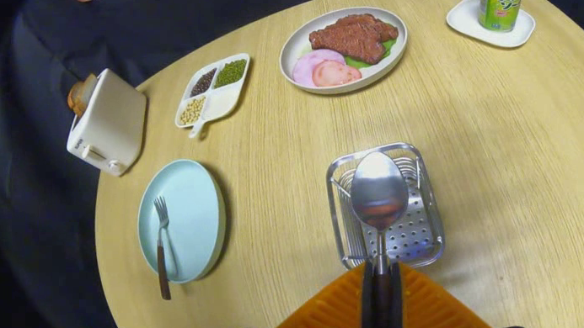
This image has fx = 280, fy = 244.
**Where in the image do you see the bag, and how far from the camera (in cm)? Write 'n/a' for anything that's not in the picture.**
n/a

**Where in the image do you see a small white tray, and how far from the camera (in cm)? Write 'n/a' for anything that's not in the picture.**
(463,19), 33 centimeters

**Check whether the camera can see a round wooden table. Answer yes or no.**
yes

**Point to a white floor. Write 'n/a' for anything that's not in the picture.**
n/a

